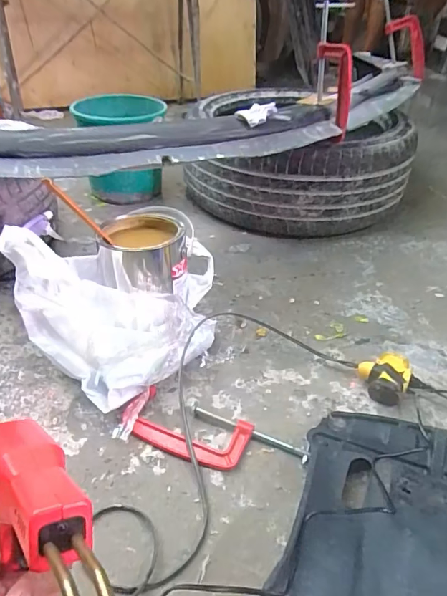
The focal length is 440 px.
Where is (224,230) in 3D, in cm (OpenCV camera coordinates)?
(0.2, -19.2, 125.3)

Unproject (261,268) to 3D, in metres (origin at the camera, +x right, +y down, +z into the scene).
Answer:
(0.096, -0.075, 1.121)

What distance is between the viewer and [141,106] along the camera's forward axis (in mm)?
1322

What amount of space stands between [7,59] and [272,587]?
6.836 ft

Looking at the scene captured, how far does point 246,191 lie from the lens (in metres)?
1.16

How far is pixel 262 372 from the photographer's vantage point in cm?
81.1

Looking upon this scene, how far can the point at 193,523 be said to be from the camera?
589 mm

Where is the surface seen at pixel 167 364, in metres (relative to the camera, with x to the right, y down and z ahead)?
(-0.096, 0.115, 0.747)

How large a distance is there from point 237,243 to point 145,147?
0.40 metres

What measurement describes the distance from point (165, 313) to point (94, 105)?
2.741 feet

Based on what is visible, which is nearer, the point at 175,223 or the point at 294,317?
the point at 175,223

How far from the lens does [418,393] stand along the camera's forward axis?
76.8cm

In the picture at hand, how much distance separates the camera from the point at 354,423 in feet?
2.32

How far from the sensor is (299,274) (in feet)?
3.54

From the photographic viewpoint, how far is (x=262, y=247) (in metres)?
1.17

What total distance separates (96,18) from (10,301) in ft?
4.94

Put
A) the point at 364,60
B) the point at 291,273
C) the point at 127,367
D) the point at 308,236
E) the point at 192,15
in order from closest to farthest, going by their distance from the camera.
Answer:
1. the point at 127,367
2. the point at 291,273
3. the point at 308,236
4. the point at 364,60
5. the point at 192,15

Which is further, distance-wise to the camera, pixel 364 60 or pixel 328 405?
pixel 364 60

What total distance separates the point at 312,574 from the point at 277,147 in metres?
0.77

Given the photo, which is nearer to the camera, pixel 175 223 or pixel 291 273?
pixel 175 223

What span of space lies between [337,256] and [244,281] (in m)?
0.29

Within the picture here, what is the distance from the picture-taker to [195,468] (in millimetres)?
652

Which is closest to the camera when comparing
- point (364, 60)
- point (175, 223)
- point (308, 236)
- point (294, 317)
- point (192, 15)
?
point (175, 223)
